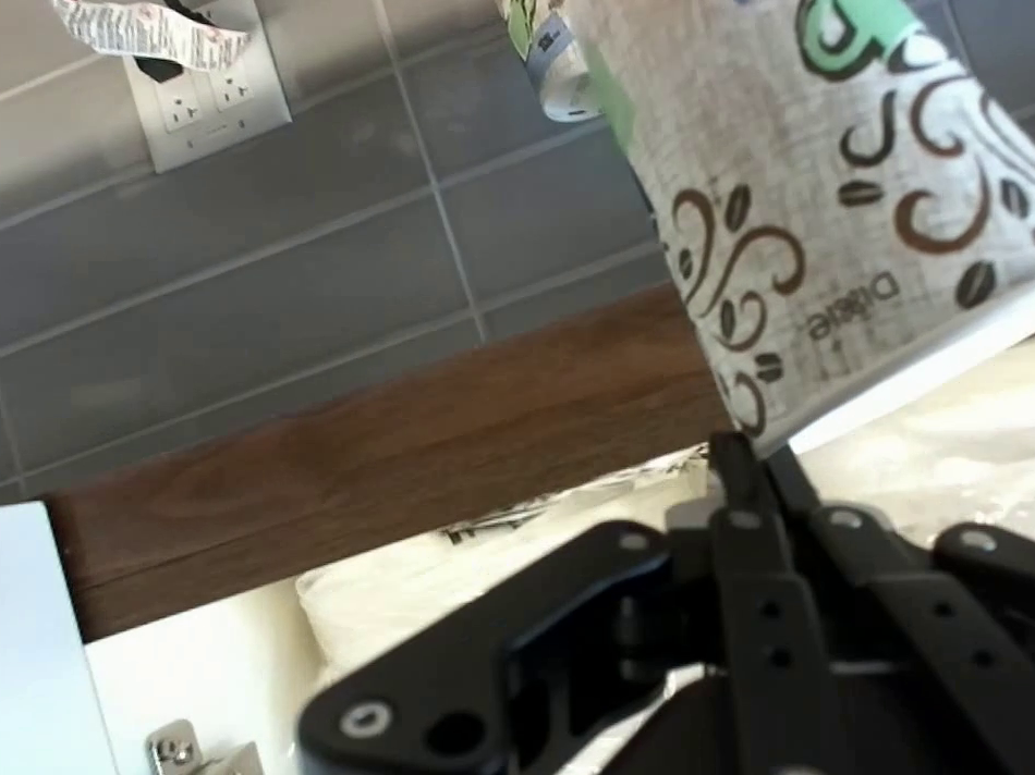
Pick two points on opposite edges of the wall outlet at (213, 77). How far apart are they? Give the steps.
Actual span: about 12.2 cm
Edges: (136, 103), (273, 58)
Span in pixels = sqrt((273 - 136)^2 + (103 - 58)^2) = 144 px
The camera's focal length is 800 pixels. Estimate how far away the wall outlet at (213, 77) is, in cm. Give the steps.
Distance = focal length * actual span / span in pixels = 800 * 12.2 / 144 = 67.8 cm
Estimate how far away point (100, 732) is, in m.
0.287
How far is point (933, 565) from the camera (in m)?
0.117
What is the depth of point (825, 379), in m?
0.129
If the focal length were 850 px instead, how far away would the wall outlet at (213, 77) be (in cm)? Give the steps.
Distance = focal length * actual span / span in pixels = 850 * 12.2 / 144 = 72.0 cm
